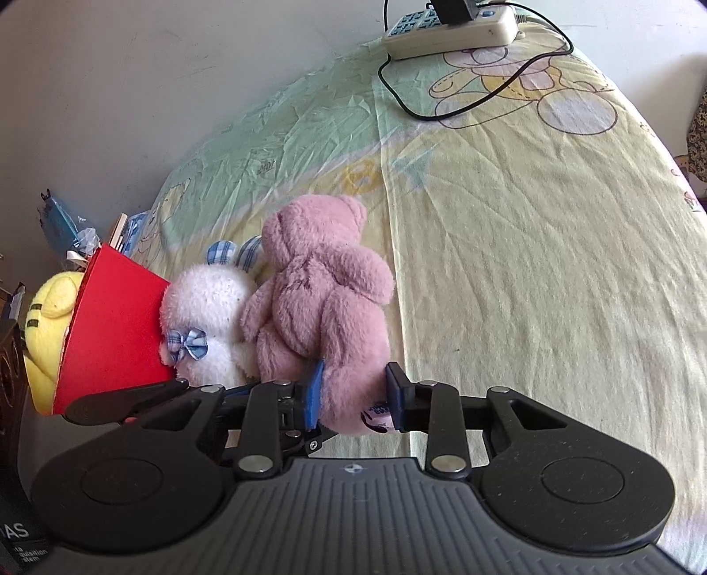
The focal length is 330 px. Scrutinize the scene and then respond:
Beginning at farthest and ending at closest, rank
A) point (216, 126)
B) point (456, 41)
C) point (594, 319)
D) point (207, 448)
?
point (216, 126), point (456, 41), point (594, 319), point (207, 448)

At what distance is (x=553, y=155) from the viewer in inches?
7.08

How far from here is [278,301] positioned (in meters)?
0.184

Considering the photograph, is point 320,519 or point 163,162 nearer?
point 320,519

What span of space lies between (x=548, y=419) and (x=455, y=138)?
0.225m

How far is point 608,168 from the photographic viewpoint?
0.154m

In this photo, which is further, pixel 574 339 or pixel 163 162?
pixel 163 162

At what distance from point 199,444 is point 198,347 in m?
0.161

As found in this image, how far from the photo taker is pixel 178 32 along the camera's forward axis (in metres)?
0.371

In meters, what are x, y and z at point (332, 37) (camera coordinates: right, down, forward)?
(-0.037, -0.397, 0.415)

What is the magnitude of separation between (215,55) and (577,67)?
53.6 cm

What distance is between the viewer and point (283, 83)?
492 millimetres

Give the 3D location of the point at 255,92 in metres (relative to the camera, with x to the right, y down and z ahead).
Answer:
(-0.180, -0.352, 0.503)

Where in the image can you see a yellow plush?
[47,310]

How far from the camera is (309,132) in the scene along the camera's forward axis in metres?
0.355

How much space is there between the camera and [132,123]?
52.4cm

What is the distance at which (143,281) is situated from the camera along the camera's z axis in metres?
0.225

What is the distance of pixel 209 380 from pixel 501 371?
0.583 feet
